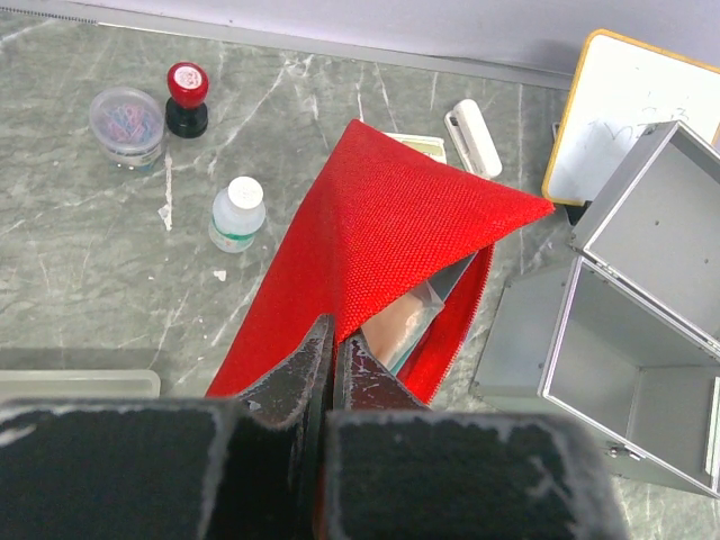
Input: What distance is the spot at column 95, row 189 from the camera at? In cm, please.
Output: 41.1cm
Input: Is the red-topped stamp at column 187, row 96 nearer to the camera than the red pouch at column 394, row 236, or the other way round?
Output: The red pouch
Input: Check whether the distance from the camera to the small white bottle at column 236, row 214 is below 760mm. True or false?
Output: True
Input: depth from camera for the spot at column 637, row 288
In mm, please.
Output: 480mm
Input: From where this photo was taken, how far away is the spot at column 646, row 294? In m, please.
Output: 0.483m
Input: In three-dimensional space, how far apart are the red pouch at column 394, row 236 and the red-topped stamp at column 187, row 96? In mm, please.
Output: 335mm
